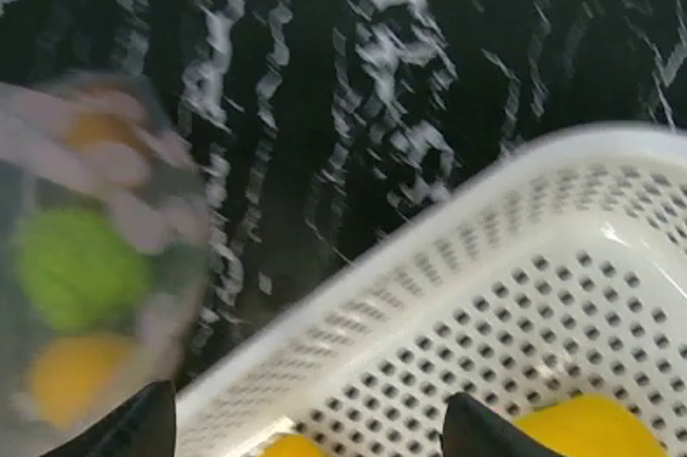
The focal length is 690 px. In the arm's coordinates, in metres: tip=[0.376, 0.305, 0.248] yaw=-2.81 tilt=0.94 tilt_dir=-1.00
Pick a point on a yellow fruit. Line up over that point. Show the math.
Yellow fruit: at (588, 429)
Where the gripper would land: (433, 364)
Gap right in the picture ≈ 0.072 m
Gap up in the picture ≈ -0.027 m
Picture right, in the arm's axes = (cos(yaw), sin(yaw)) = (cos(-2.81), sin(-2.81)) = (-0.946, -0.326)
Picture up, in the arm's axes = (-sin(yaw), cos(yaw)) = (0.326, -0.946)
Move = gap right · picture right + gap up · picture up = 0.072 · (-0.946, -0.326) + (-0.027) · (0.326, -0.946) = (-0.077, 0.002) m
New position = tip + move = (0.376, 0.305) + (-0.077, 0.002) = (0.299, 0.307) m
Length of the move = √((-0.077)² + 0.002²) = 0.077 m
Already lined up (within 0.02 m)? 0.077 ≥ 0.02, so no
